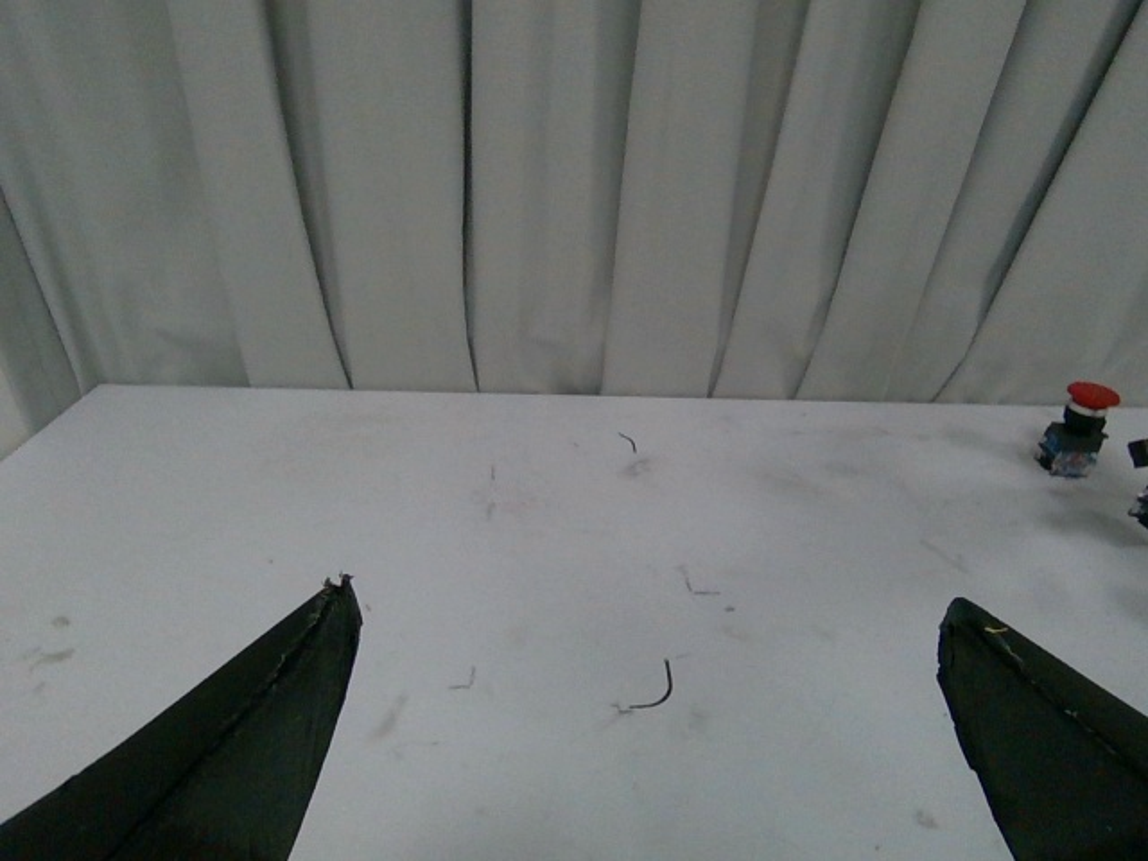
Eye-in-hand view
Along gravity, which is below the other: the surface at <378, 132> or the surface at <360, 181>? The surface at <360, 181>
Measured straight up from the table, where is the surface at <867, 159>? 9.1 inches
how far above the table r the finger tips 10.1 inches
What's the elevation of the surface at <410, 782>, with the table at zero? 0.0 inches
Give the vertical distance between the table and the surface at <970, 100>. 11.0 inches
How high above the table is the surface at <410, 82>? 10.9 inches
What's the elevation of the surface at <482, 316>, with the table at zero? 3.4 inches
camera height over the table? 12.9 inches
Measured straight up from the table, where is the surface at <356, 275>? 4.9 inches
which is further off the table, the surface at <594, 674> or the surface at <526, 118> The surface at <526, 118>
